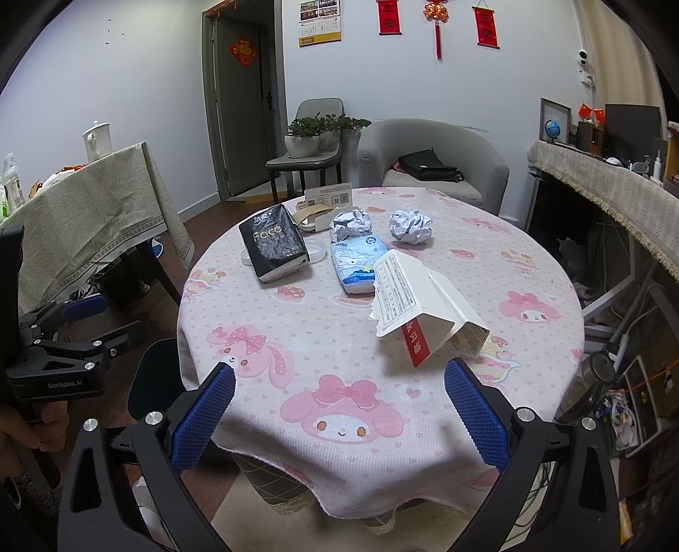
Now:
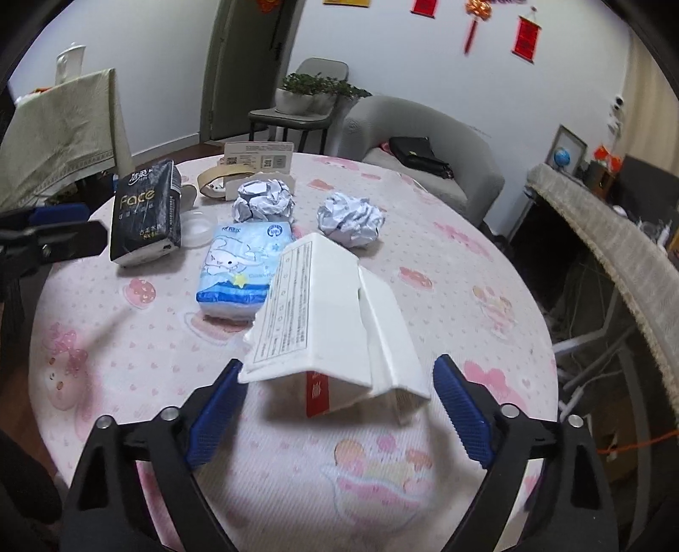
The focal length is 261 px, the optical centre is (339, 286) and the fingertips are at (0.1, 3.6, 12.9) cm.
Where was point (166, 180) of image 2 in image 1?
[286, 218]
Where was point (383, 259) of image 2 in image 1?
[438, 247]
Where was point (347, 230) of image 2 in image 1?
[413, 232]
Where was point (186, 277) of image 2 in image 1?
[321, 279]
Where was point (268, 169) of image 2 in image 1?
[340, 205]
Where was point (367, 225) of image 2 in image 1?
[424, 226]
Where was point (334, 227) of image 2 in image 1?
[404, 232]
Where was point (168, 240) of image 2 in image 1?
[305, 256]
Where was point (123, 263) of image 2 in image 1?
[265, 279]
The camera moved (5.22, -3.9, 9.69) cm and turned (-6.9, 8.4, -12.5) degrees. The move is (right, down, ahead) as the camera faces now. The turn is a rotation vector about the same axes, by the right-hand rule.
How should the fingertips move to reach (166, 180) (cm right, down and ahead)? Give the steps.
Same point in image 1: (286, 218)
Lens distortion: too large to triangulate
Depth ≈ 14.4 cm
Right of the camera ≈ -12.2 cm
Down from the camera ≈ -7.5 cm
Offset = (right, down, depth) - fingertips = (-12.2, -7.5, 14.4) - (0.1, 3.6, 12.9) = (-12.3, -11.1, 1.5) cm
Between the fingers? no
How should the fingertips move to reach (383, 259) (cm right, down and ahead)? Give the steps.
Same point in image 1: (438, 247)
Lens distortion: too large to triangulate
Depth ≈ 21.4 cm
Right of the camera = (x - centre x) · depth / focal length = (383 - 339) · 21.4 / 261 = 3.6 cm
Down from the camera = (y - centre y) · depth / focal length = (259 - 286) · 21.4 / 261 = -2.2 cm
Offset = (right, down, depth) - fingertips = (3.6, -2.2, 21.4) - (0.1, 3.6, 12.9) = (3.5, -5.8, 8.5) cm
Between the fingers? no
